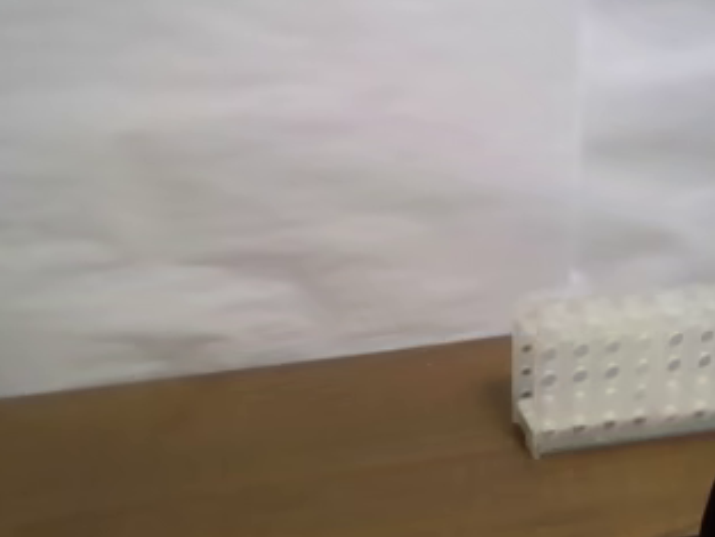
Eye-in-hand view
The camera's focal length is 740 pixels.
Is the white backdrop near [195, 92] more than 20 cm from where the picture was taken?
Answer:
Yes
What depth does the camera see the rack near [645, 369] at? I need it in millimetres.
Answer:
Estimated at 519 mm.
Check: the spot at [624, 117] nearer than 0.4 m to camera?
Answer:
No
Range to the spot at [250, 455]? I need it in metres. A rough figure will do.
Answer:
Depth: 0.55 m.
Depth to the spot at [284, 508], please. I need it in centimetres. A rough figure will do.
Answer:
The camera is 50 cm from the spot at [284, 508].
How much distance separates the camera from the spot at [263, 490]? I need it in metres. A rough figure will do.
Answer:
It's roughly 0.52 m from the lens.
